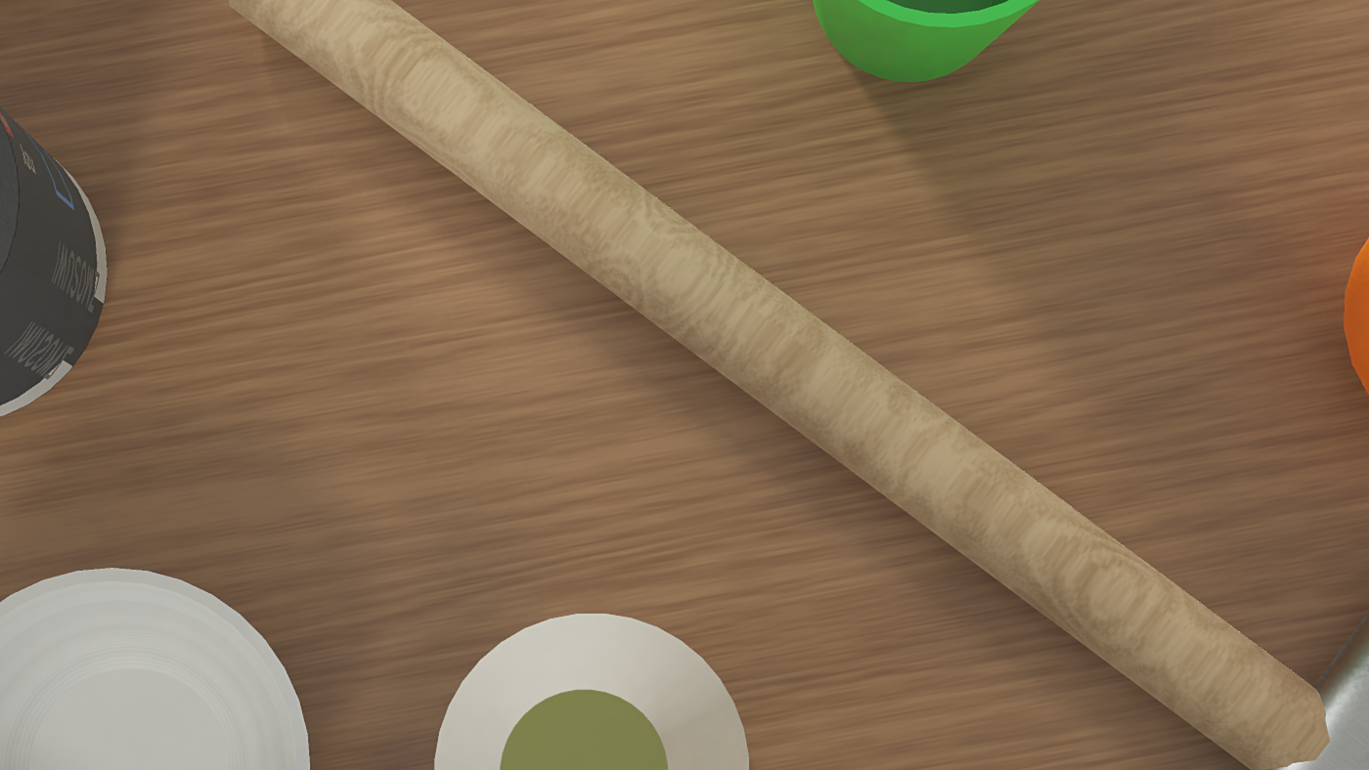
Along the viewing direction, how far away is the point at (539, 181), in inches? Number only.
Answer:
28.2
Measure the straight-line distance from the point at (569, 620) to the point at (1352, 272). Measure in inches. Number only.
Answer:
9.1
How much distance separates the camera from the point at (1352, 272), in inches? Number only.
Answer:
28.1
